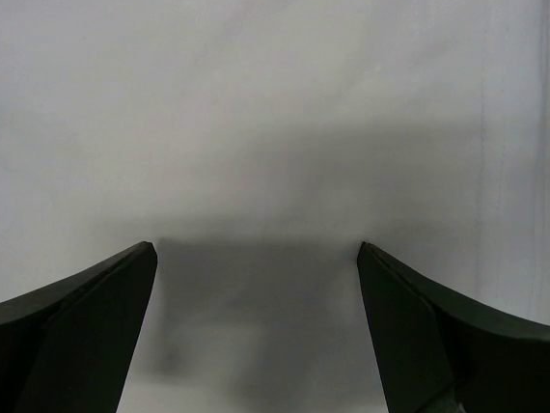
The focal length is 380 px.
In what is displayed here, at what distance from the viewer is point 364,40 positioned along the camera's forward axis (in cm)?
13.6

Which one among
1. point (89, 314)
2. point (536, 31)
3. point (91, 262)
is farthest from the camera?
point (91, 262)

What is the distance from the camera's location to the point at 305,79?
0.460 feet

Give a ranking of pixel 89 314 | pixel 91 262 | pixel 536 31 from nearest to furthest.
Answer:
pixel 89 314 < pixel 536 31 < pixel 91 262

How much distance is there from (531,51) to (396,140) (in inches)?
2.16

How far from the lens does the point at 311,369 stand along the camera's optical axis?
6.32 inches

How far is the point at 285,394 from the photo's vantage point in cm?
16.4

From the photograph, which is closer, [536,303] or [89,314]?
[89,314]

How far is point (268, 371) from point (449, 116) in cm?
12.7

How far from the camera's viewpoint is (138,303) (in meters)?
0.131

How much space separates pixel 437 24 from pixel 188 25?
0.295ft

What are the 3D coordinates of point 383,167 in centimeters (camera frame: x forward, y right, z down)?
(14.4, 4.1, -1.5)

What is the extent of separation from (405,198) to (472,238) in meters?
0.031

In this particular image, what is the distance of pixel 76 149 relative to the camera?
151 millimetres

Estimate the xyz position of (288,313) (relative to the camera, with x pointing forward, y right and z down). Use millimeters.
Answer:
(157, 5, 44)

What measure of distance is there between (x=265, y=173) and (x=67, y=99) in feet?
0.275

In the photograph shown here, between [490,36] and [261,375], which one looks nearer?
[490,36]

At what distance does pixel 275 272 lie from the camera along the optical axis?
154 mm

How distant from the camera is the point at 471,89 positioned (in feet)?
0.448

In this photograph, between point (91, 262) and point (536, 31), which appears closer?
point (536, 31)

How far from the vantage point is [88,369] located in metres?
0.095

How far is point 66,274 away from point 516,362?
0.165 m

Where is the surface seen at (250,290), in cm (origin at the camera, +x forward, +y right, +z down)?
(15.6, -1.0, 3.5)
